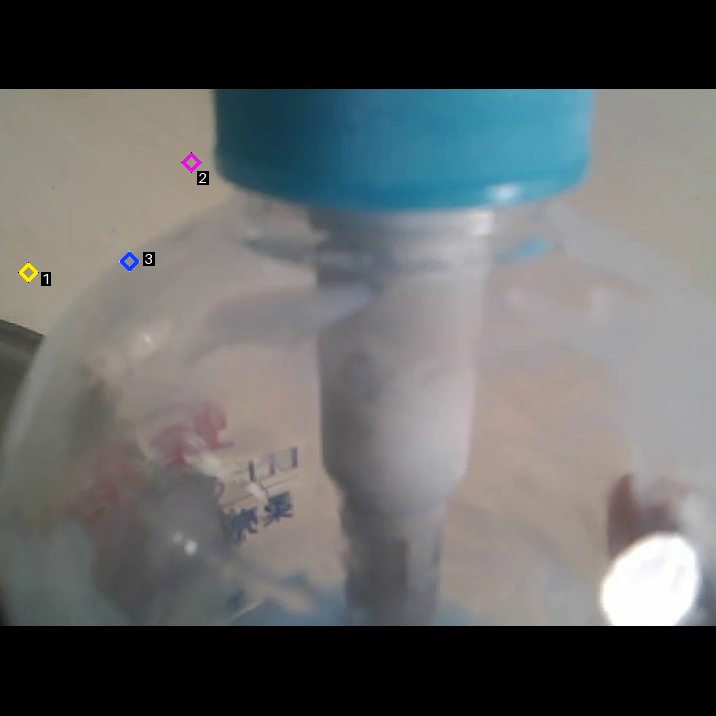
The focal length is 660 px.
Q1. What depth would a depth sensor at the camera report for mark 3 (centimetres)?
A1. 34.8 cm

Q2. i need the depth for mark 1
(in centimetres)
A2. 31.2 cm

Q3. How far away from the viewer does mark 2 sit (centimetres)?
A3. 44.8 cm

